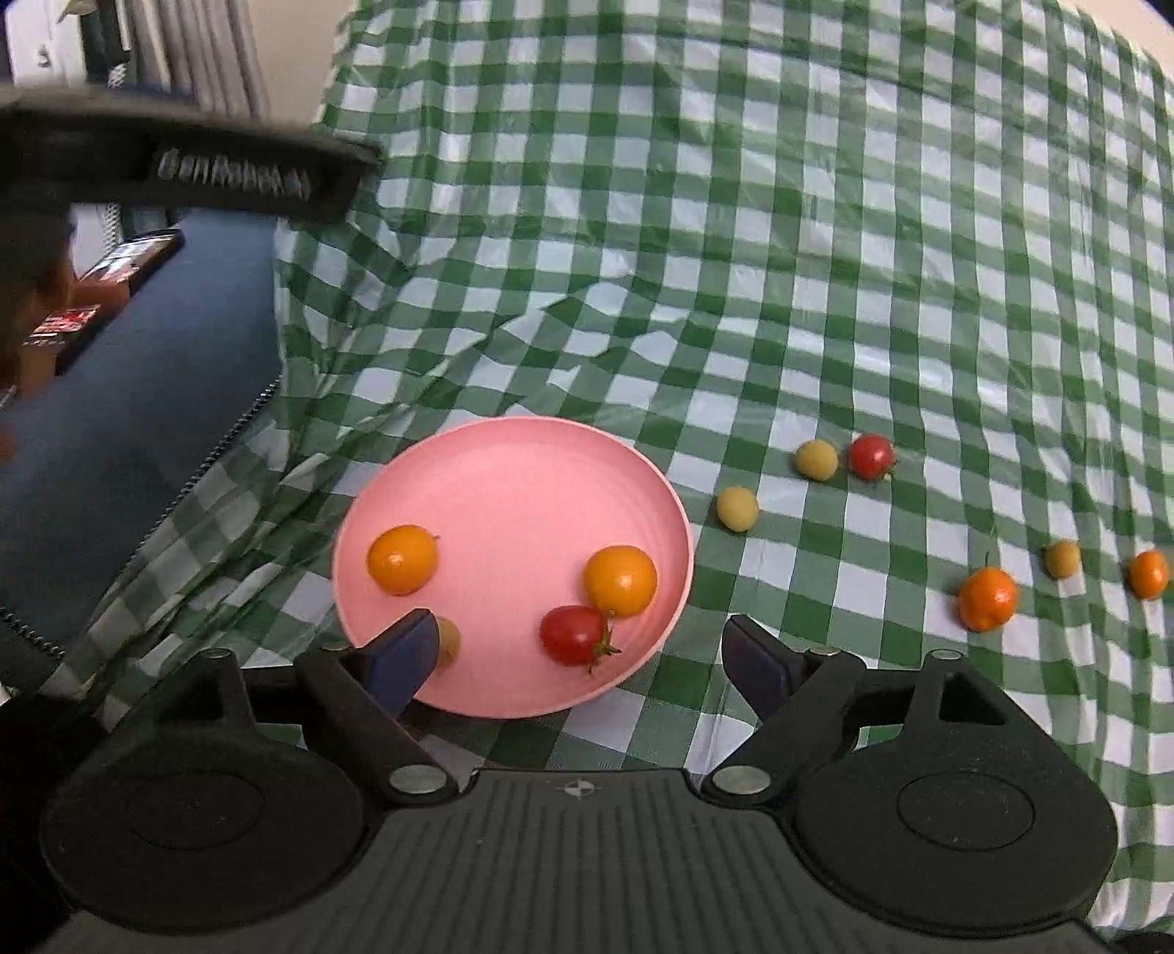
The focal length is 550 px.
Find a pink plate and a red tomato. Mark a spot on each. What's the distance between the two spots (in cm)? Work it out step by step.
Pink plate: at (514, 470), depth ≈ 34.6 cm
Red tomato: at (573, 635), depth ≈ 25.6 cm
Gap in the image plane ≈ 9.1 cm
Depth gap = 34.6 − 25.6 = 9.0 cm
Distance = √(gap in the image plane² + depth gap²) = √(9.1² + 9.0²) = 12.8 cm
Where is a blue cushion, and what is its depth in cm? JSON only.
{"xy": [140, 382], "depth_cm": 26.1}
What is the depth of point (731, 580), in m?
0.298
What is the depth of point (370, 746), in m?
0.063
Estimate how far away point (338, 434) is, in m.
0.378
